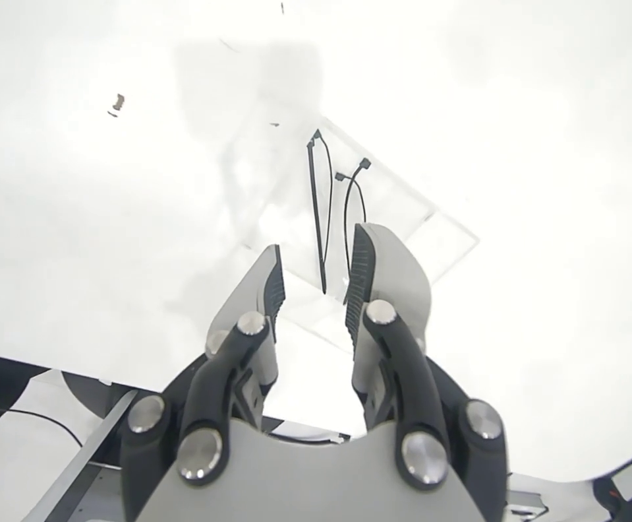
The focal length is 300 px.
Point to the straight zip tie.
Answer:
[315,204]

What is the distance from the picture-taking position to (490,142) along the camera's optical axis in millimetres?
152

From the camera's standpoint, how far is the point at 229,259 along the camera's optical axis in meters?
0.18

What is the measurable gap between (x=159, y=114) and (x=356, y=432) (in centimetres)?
29.4

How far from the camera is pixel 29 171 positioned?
0.15m

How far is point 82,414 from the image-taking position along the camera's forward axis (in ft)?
4.38

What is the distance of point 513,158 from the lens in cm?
15.7

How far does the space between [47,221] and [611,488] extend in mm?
2591

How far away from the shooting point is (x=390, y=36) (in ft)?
0.42

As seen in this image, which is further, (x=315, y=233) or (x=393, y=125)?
(x=315, y=233)

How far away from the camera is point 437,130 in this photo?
0.488 ft

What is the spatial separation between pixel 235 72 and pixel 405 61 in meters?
0.08

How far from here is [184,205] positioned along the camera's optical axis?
6.56 inches

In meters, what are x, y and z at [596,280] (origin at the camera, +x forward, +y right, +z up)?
(0.198, 0.187, -0.012)

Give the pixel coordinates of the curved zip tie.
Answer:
[347, 204]

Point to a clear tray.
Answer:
(433,231)

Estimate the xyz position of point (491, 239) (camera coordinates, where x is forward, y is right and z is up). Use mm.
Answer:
(181, 109, 14)

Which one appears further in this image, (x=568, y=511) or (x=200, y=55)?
(x=568, y=511)

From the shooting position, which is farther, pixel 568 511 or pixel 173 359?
pixel 568 511

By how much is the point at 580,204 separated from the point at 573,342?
0.12 metres
